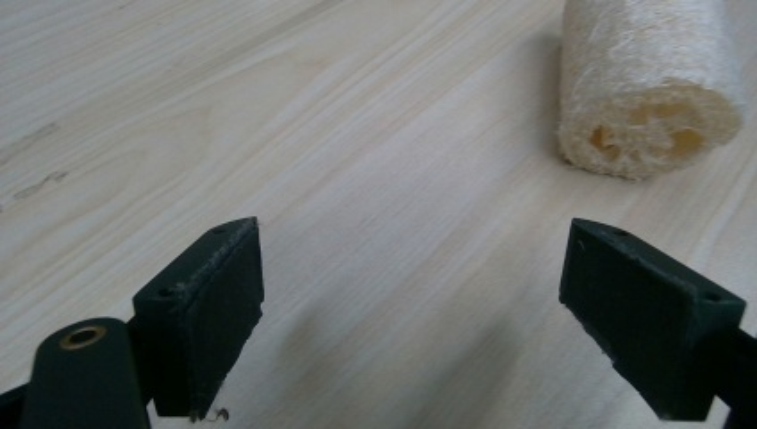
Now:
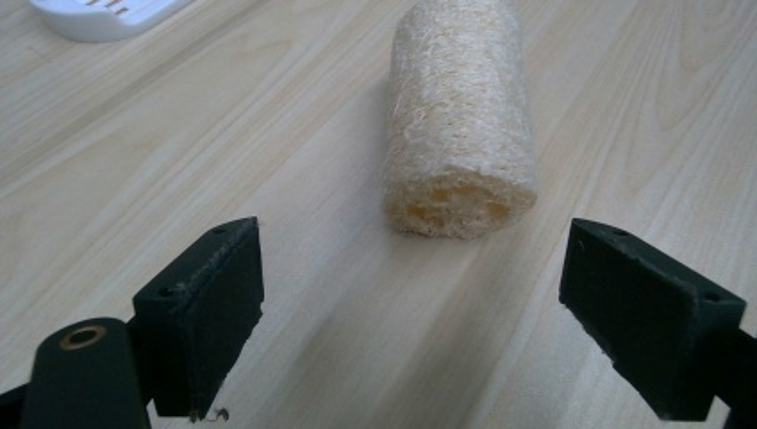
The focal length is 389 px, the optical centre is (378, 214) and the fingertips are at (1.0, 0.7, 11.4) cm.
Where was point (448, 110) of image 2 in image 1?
[663, 32]
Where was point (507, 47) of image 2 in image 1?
out of view
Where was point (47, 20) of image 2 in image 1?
out of view
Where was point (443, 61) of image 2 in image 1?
out of view
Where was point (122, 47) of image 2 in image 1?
out of view
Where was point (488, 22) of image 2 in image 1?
out of view
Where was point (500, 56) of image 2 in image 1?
out of view
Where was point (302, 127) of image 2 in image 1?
[462, 65]
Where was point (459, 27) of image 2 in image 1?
out of view
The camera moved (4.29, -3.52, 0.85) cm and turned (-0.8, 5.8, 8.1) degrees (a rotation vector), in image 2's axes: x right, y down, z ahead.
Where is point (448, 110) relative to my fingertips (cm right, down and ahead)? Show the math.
Same point in image 1: (663, 32)
Lens distortion: small
Without the rotation = (663, 32) rotated by (0.8, -5.8, -8.1) degrees = (582, 3)
Parallax in x = 582 - 448 = 134 px
Pixels from centre = 582 - 378 = 204 px
Depth = (focal length * move right - pixels from centre * move ahead) / parallax = (389 * 4.29 - 204 * 0.85) / 134 = (1668.81 - 173.4) / 134 = 1495.41 / 134 = 11.2 cm
Right of the camera = (x - centre x) * depth / focal length = (448 - 378) * 11.2 / 389 = 2.0 cm
Down from the camera = (y - centre y) * depth / focal length = (110 - 214) * 11.2 / 389 = -3.0 cm
From the fingertips = (right, down, depth) - fingertips = (2.0, -3.0, 11.2) - (1.0, 0.7, 11.4) = (1.0, -3.7, -0.2) cm
If I closed now, would that point be between the fingertips? no
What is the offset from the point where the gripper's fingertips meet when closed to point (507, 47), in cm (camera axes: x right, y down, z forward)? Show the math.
Same point in image 1: out of view, so can't triangulate
Depth: about 12.4 cm
Right of the camera = (x - centre x) * depth / focal length = (507 - 378) * 12.4 / 389 = 4.1 cm
Down from the camera = (y - centre y) * depth / focal length = (47 - 214) * 12.4 / 389 = -5.3 cm
From the fingertips = (right, down, depth) - fingertips = (4.1, -5.3, 12.4) - (1.0, 0.7, 11.4) = (3.1, -6.0, 1.0) cm
If I closed now, would that point be between the fingertips? no
